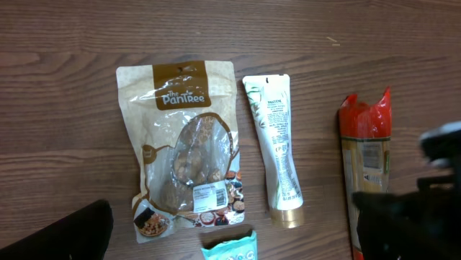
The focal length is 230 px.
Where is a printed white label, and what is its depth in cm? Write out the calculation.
Location: (210, 193)
Opposite edges: (193, 200), (226, 193)
Span in the image = sqrt((226 - 193)**2 + (200 - 193)**2) = 34 px
Physical span ~ 4.5 cm
Depth = focal length * physical span / span in the image = 230 * 4.5 / 34 = 30.4 cm
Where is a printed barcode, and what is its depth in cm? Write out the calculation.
Location: (372, 149)
Opposite edges: (370, 167), (371, 143)
Span in the image = sqrt((371 - 370)**2 + (167 - 143)**2) = 24 px
Physical span ~ 3.3 cm
Depth = focal length * physical span / span in the image = 230 * 3.3 / 24 = 31.6 cm
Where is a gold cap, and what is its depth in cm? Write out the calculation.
Location: (287, 219)
Opposite edges: (272, 218), (303, 216)
Span in the image = sqrt((303 - 272)**2 + (218 - 216)**2) = 31 px
Physical span ~ 4.3 cm
Depth = focal length * physical span / span in the image = 230 * 4.3 / 31 = 31.9 cm
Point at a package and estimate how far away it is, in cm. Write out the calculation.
Location: (176, 97)
Opposite edges: (175, 64), (189, 226)
Span in the image = sqrt((189 - 175)**2 + (226 - 64)**2) = 163 px
Physical span ~ 21.5 cm
Depth = focal length * physical span / span in the image = 230 * 21.5 / 163 = 30.3 cm
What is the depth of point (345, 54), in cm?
37.5
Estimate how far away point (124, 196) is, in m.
0.315
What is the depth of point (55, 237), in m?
0.066
